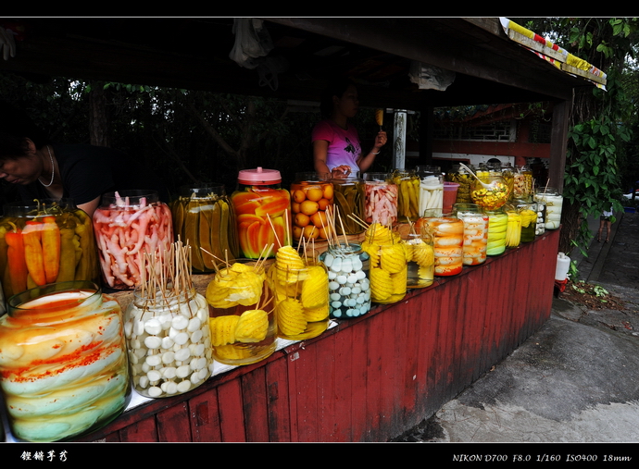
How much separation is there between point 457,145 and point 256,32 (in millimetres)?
10755

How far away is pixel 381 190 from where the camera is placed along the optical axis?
2172 millimetres

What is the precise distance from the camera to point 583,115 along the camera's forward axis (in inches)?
204

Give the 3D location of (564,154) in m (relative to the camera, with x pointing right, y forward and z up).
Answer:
(2.72, 4.46, 0.88)

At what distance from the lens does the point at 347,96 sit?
2.97 meters

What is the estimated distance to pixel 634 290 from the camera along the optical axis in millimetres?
5859

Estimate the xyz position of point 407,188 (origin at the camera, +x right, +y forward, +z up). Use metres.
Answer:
(0.53, 2.44, 0.28)

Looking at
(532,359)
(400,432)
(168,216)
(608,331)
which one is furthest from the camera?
(608,331)

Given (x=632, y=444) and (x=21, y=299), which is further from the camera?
(x=632, y=444)

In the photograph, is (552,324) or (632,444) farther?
(552,324)

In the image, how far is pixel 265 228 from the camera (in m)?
1.63

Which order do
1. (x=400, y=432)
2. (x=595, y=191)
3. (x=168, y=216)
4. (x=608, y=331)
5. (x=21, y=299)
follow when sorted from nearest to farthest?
1. (x=21, y=299)
2. (x=168, y=216)
3. (x=400, y=432)
4. (x=608, y=331)
5. (x=595, y=191)

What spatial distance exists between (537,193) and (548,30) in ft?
15.5

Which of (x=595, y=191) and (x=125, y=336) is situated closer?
(x=125, y=336)

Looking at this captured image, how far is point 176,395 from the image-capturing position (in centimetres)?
116

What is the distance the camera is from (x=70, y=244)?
47.9 inches

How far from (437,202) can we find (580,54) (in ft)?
14.3

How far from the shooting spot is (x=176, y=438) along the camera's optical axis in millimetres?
1198

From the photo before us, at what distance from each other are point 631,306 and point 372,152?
440cm

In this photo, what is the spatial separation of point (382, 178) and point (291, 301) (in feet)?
3.58

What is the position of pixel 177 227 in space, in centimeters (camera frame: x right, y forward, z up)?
(-53, 151, 3)

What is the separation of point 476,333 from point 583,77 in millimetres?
2437

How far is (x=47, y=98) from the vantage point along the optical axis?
6.67m
